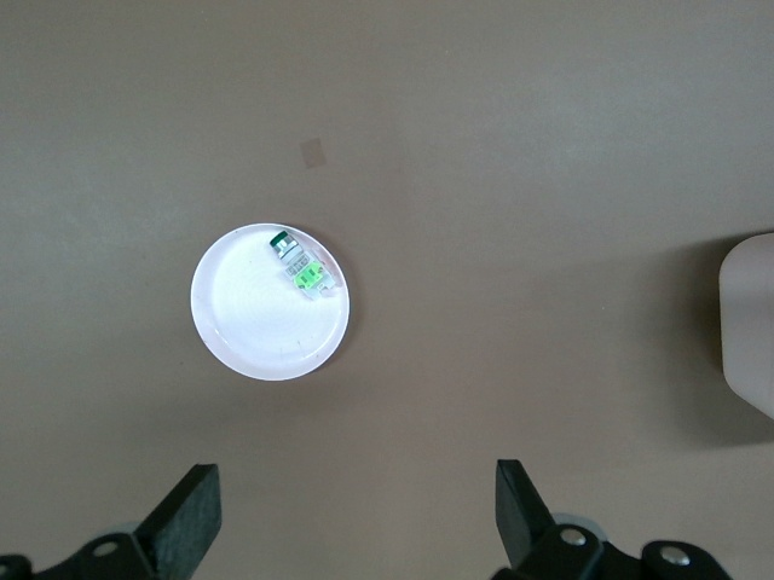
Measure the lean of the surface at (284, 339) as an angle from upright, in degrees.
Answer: roughly 89°
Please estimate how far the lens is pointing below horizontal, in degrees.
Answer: roughly 81°
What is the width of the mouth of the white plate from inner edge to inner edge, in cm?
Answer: roughly 17.5 cm
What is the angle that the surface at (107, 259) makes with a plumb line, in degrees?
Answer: roughly 90°
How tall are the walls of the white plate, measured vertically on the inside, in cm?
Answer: roughly 1.5 cm
